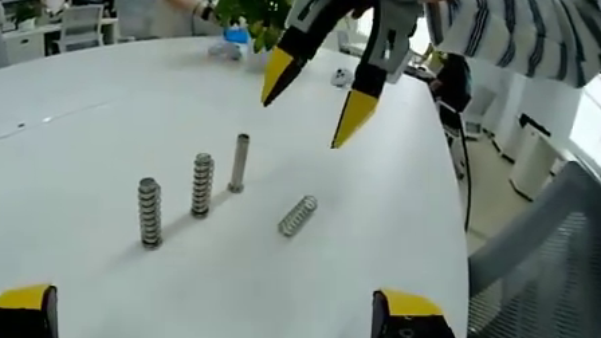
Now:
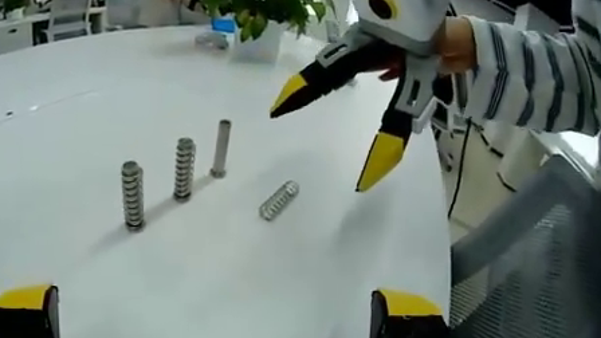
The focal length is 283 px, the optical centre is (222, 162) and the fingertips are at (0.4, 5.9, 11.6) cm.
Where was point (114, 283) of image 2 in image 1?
[129, 302]
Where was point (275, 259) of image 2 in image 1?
[294, 277]
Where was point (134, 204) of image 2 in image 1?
[151, 221]
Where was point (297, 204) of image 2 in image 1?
[315, 220]
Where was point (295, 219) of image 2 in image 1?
[314, 234]
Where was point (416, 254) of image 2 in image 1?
[433, 266]
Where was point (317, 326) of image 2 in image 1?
[326, 337]
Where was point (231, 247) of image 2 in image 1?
[250, 265]
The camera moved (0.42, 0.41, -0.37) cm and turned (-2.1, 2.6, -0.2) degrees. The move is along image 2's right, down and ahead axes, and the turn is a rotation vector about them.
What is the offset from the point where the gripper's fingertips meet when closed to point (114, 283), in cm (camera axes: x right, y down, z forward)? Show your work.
Match in image 1: (129, 302)
Lens distortion: too large to triangulate
Depth by eye ~ 16.9 cm
Right of the camera ~ -7.2 cm
Down from the camera ~ 8.2 cm
Offset = (right, down, depth) - fingertips = (-7.2, 8.2, 16.9) - (0.4, 5.9, 11.6) = (-7.6, 2.3, 5.3) cm
Between the fingers? no
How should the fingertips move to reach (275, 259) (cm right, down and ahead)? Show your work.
Match in image 1: (294, 277)
Lens distortion: small
Corrected for the turn = (294, 277) rotated by (2.1, -2.6, 0.2) degrees = (279, 264)
Shift in y = 264 - 259 = 5 px, too small to triangulate
Depth by eye ~ 20.6 cm
Right of the camera ~ 4.1 cm
Down from the camera ~ 7.5 cm
Offset = (right, down, depth) - fingertips = (4.1, 7.5, 20.6) - (0.4, 5.9, 11.6) = (3.7, 1.6, 9.0) cm
Between the fingers? no
